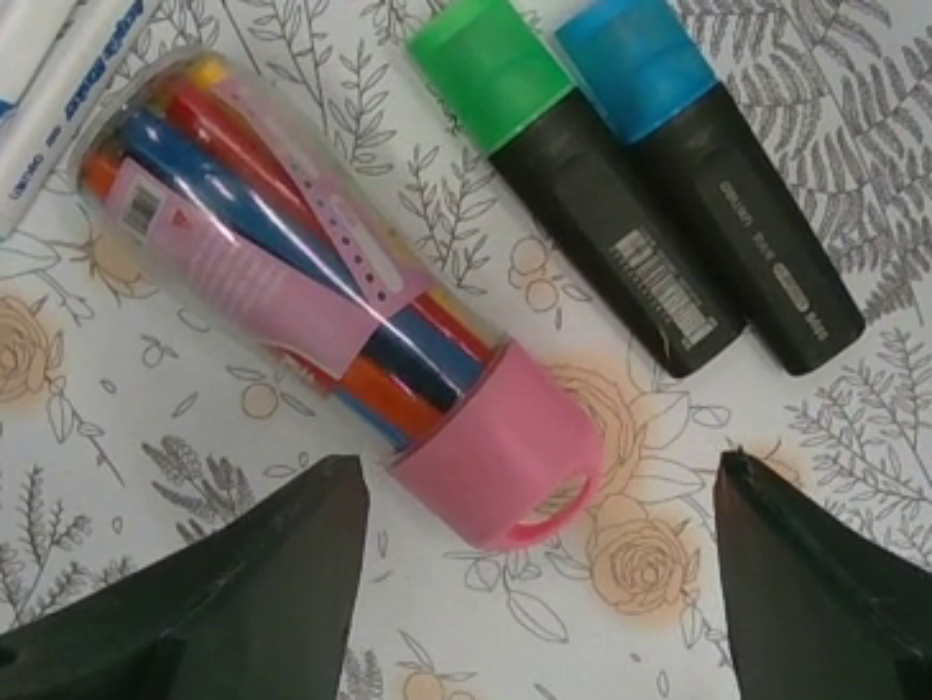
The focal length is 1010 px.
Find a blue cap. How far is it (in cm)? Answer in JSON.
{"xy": [629, 44], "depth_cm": 23.4}
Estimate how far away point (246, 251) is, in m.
0.20
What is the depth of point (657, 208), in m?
0.24
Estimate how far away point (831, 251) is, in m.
0.26
